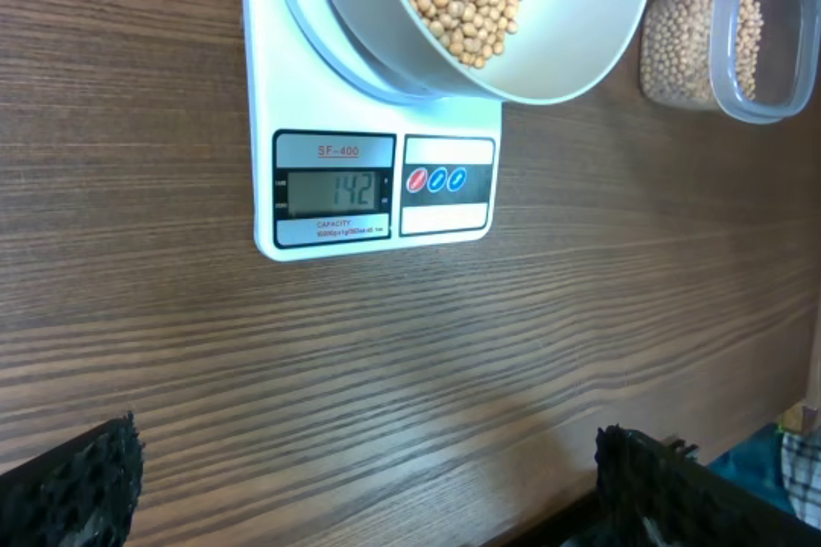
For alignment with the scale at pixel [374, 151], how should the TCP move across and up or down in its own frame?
Left by 0.3 cm, up by 1.8 cm.
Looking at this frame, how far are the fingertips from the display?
16.7 cm.
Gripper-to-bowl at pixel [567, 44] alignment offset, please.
Right by 9.0 cm, up by 6.8 cm.
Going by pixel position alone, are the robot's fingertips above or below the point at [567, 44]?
Below.
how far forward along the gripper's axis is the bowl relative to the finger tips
19.0 cm.
